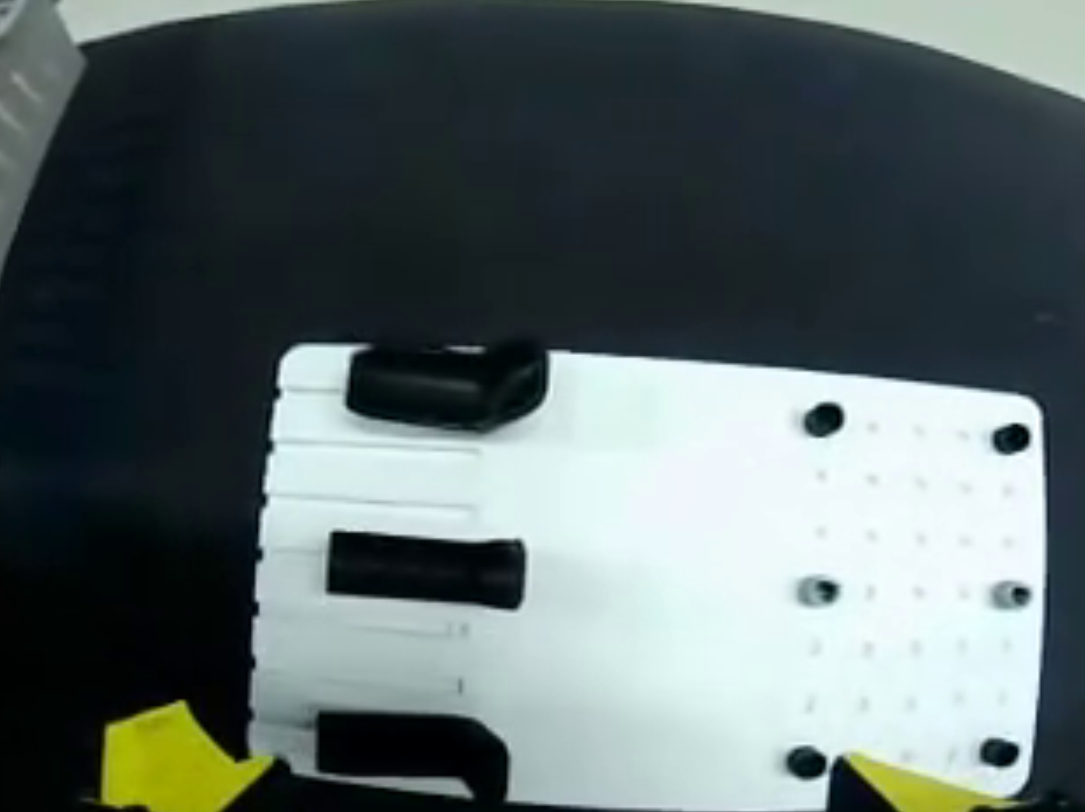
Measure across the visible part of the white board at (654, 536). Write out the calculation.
Real span ~ 15.8 cm
Edge pixels: (635, 809), (667, 358)
Span in pixels = sqrt((667 - 635)**2 + (809 - 358)**2) = 452 px
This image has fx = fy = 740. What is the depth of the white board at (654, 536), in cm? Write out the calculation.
Distance = focal length * real span / span in pixels = 740 * 15.8 / 452 = 25.9 cm
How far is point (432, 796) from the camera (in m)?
0.242
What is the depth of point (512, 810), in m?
0.242
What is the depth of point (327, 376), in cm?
25.6
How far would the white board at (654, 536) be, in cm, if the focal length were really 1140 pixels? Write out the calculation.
Distance = focal length * real span / span in pixels = 1140 * 15.8 / 452 = 39.8 cm
